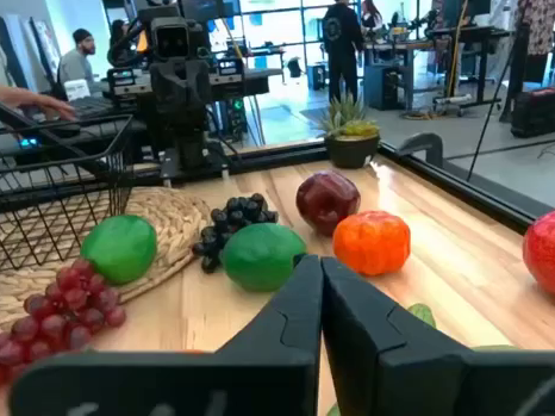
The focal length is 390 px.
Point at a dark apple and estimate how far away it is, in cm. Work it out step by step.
Location: (328, 200)
Edges: (305, 220), (348, 179)
Apparent size = √((348 − 305)² + (220 − 179)²) = 59 px
Physical size ≈ 7.3 cm
Depth = focal length × physical size ÷ apparent size = 390 × 7.3 ÷ 59 = 48.3 cm
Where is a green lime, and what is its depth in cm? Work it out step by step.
Location: (118, 248)
Edges: (100, 273), (143, 219)
Apparent size = √((143 − 100)² + (273 − 219)²) = 69 px
Physical size ≈ 7.2 cm
Depth = focal length × physical size ÷ apparent size = 390 × 7.2 ÷ 69 = 40.7 cm
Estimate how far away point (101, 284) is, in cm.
35.4
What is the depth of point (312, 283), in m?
0.086
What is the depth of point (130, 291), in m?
0.398
